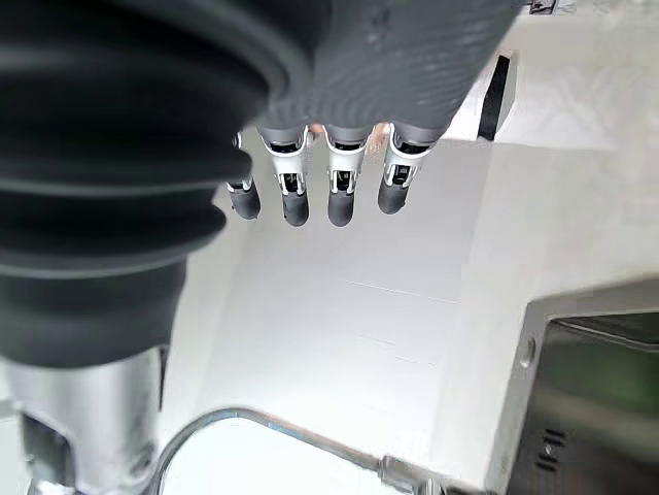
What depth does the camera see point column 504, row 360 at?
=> 0.546 meters
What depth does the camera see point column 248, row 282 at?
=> 1.551 meters
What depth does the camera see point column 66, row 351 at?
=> 0.057 meters
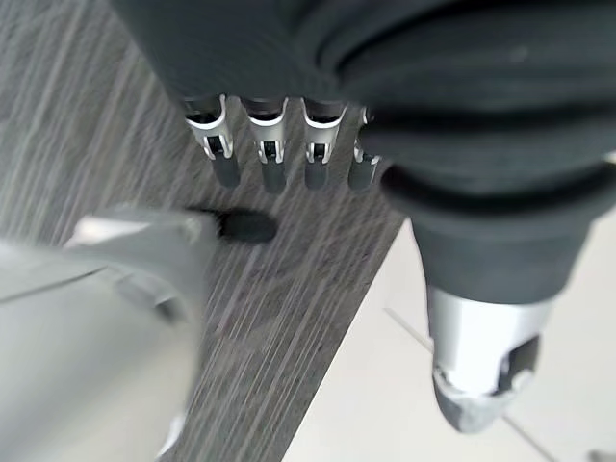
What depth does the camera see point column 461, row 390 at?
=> 0.126 meters
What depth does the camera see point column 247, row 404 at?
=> 0.702 meters
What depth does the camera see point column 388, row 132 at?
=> 0.062 meters
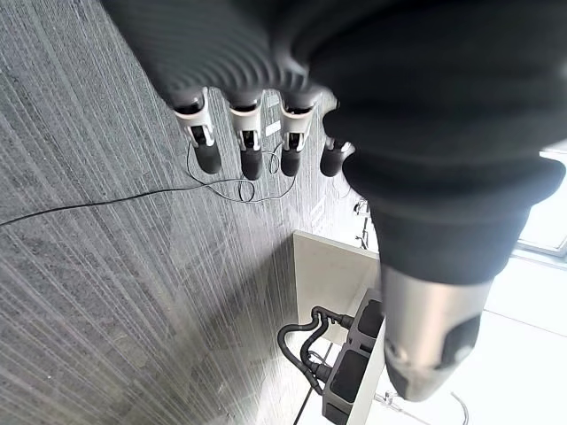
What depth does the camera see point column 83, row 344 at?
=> 0.795 meters
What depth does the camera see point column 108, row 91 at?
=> 0.677 meters
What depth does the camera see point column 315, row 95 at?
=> 0.092 meters
